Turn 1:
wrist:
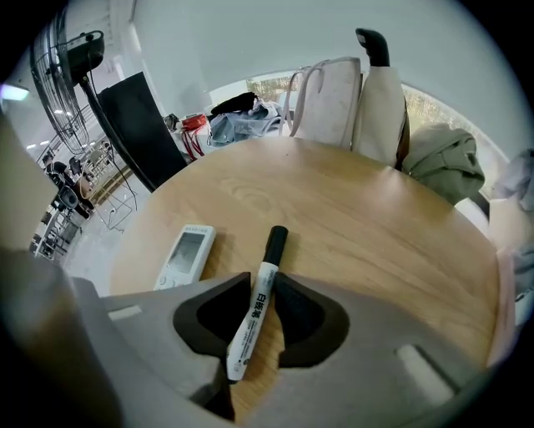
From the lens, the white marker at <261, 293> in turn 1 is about 0.10m away.
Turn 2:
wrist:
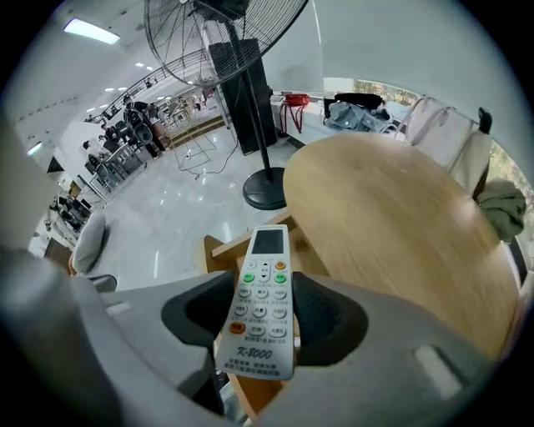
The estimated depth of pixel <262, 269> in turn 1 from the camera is 0.11m.
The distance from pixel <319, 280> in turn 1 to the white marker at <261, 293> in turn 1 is 0.05m.
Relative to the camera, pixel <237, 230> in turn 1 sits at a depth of 0.14m.
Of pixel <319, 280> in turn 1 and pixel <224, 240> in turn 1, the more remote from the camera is pixel <224, 240> in turn 1.
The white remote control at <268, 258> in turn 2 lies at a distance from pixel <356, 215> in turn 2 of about 0.14m.
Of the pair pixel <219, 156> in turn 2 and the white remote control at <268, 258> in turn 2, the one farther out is pixel <219, 156> in turn 2.
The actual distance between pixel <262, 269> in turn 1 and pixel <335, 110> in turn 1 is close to 0.31m.
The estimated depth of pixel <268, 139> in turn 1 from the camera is 0.29m.
